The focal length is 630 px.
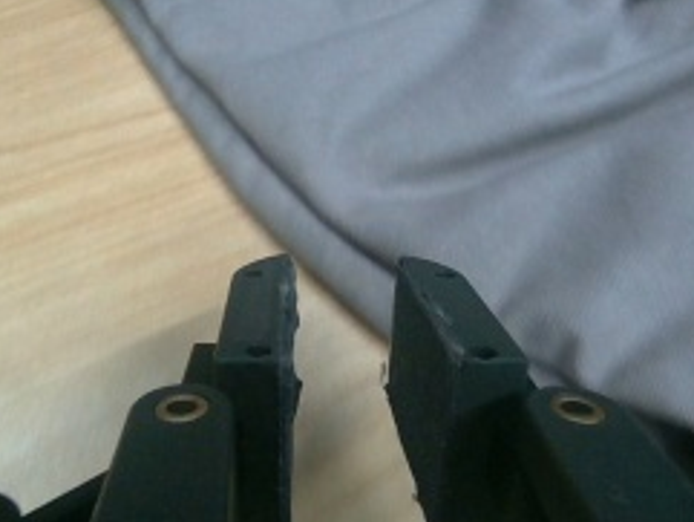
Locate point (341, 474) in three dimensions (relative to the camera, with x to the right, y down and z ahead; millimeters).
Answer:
(-1, 41, 120)

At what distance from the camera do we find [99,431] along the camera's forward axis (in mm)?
117

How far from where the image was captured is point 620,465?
6.2 cm

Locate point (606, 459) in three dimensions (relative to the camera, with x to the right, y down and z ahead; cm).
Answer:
(2.5, 1.9, 6.3)

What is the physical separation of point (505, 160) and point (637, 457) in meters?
0.11

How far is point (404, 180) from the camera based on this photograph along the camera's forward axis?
0.15m

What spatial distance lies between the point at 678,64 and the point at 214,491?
0.19m

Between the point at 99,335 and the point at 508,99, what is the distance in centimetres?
12.0

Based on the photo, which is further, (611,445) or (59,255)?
(59,255)

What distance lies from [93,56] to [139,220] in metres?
0.06

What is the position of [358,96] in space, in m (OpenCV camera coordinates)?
(0.003, -0.043, 0.168)

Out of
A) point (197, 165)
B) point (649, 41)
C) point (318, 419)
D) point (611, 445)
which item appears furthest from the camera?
point (649, 41)

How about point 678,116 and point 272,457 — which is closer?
point 272,457

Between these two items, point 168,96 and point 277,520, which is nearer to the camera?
point 277,520

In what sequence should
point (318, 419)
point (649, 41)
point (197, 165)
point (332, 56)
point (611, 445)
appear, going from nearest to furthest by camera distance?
point (611, 445) → point (318, 419) → point (197, 165) → point (332, 56) → point (649, 41)

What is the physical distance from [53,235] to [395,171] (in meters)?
0.08

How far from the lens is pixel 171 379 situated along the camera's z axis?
12.5 centimetres

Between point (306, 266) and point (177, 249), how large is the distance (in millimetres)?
31

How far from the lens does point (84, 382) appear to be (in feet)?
0.40

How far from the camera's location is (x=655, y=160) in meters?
0.17

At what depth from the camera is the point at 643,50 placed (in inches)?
7.77

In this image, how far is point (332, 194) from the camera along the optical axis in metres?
0.14

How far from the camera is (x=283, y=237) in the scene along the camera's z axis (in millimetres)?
143
